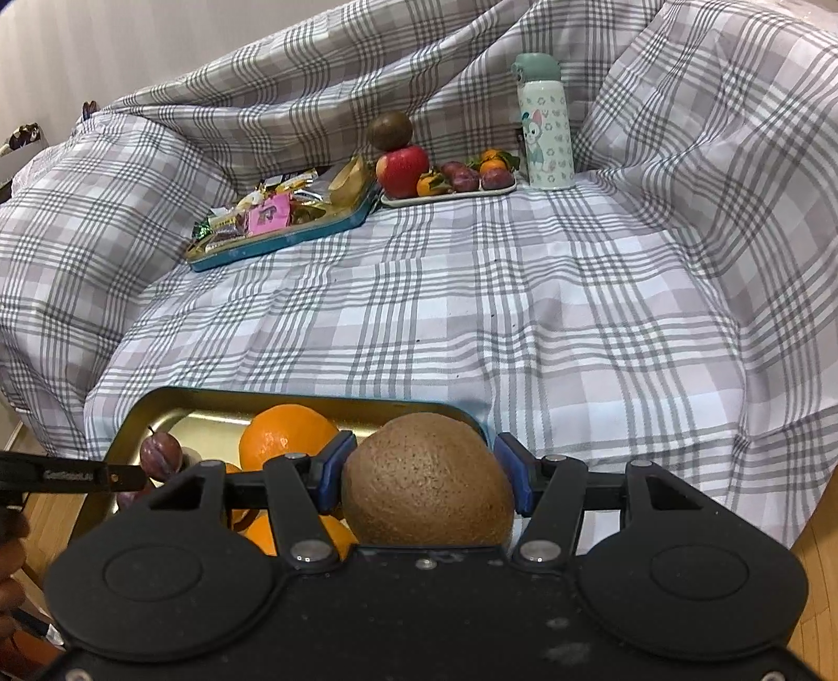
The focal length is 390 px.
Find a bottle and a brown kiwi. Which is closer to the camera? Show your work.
Bottle: pixel (545, 126), depth ≈ 42.9 cm
Brown kiwi: pixel (427, 480), depth ≈ 9.5 cm
Comparison: 9.5 < 42.9
Answer: brown kiwi
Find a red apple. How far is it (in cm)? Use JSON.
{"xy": [402, 171], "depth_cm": 49.4}
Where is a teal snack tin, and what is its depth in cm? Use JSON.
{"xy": [283, 239], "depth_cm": 48.3}
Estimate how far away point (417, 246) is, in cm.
41.9
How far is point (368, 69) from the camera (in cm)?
50.2
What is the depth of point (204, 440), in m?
0.28
